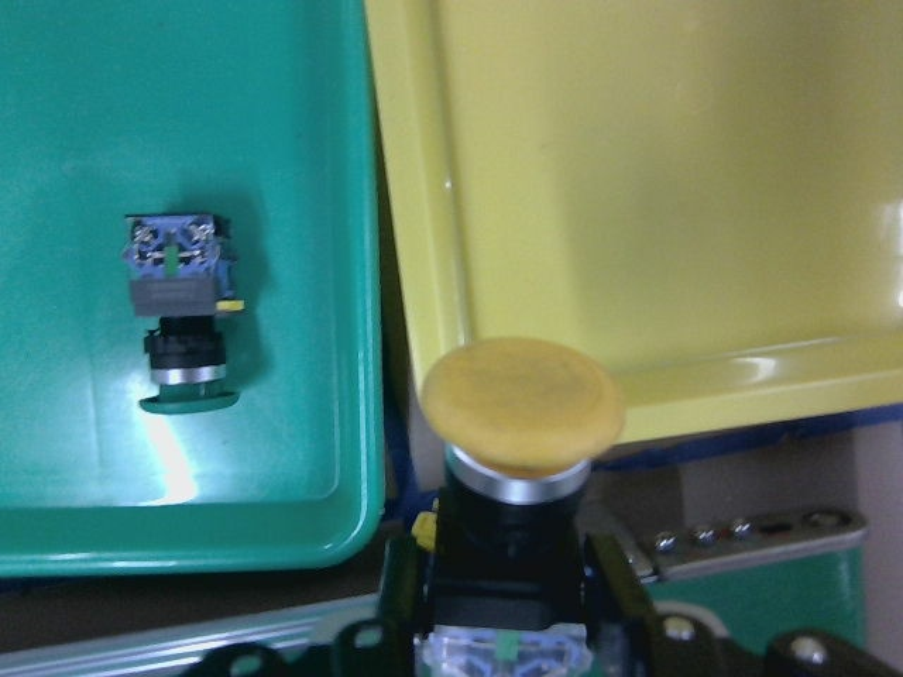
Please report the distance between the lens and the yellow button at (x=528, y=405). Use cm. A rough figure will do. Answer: 13 cm
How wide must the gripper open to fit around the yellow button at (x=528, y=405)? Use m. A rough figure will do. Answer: 0.04 m
